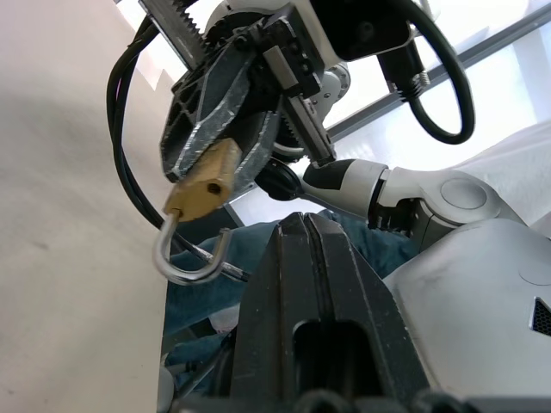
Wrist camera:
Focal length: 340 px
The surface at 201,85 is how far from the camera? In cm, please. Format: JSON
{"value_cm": 11.2}
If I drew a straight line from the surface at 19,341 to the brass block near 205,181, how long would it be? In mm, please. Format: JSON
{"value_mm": 152}
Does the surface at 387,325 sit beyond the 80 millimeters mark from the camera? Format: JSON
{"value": false}
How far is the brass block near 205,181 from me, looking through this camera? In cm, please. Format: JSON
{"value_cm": 9.8}
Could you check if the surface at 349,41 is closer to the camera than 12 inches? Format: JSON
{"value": true}
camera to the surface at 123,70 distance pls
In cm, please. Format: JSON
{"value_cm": 18.6}
